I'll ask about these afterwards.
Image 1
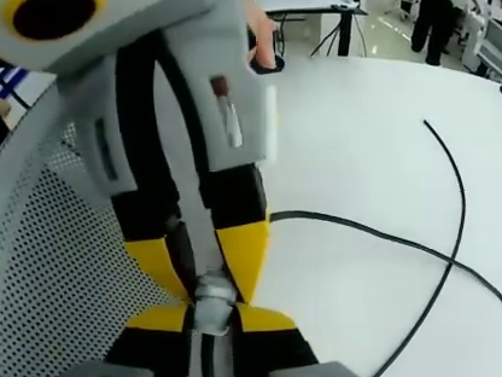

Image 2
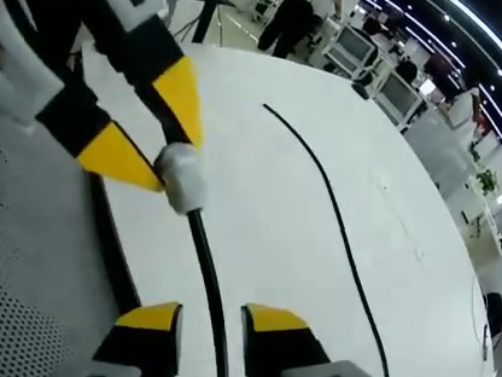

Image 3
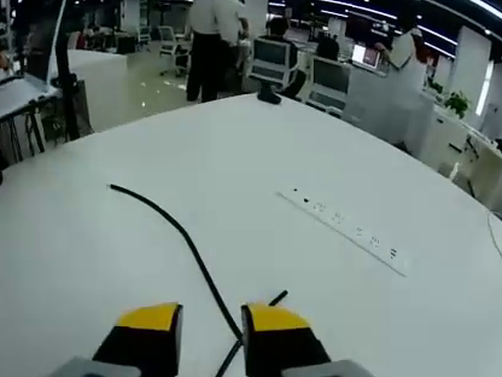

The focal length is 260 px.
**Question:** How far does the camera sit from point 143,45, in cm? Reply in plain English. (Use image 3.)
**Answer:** The depth of point 143,45 is 467.1 centimetres.

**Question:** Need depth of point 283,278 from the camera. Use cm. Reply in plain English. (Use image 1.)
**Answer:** In camera coordinates, point 283,278 has a depth of 26.5 centimetres.

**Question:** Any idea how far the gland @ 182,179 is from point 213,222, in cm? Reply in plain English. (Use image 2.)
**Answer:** The straight-line distance between the gland @ 182,179 and point 213,222 is 19.3 centimetres.

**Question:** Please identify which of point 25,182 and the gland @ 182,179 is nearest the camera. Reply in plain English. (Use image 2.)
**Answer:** Of the gland @ 182,179 and point 25,182, the one nearer the lens is the gland @ 182,179.

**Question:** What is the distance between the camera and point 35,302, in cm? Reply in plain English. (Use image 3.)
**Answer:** Point 35,302 has a depth from the camera of 21.3 centimetres.

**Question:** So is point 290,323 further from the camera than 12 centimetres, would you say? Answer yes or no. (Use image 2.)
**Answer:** no

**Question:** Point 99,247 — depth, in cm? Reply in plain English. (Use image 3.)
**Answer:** The scene depth at point 99,247 is 31.2 centimetres.

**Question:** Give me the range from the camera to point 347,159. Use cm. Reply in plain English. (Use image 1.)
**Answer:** The distance from the camera to point 347,159 is 35.9 centimetres.

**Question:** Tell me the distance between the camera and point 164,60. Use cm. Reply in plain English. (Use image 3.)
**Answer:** The distance between the lens and point 164,60 is 413.7 centimetres.

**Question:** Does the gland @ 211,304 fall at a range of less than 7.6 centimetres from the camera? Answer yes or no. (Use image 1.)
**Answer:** no

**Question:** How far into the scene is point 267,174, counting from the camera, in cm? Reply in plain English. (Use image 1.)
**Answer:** Judging by eye, point 267,174 is 34.6 centimetres from the camera.

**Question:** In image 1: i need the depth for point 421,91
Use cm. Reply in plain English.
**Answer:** Along the camera's viewing axis, point 421,91 is 47.2 centimetres out.

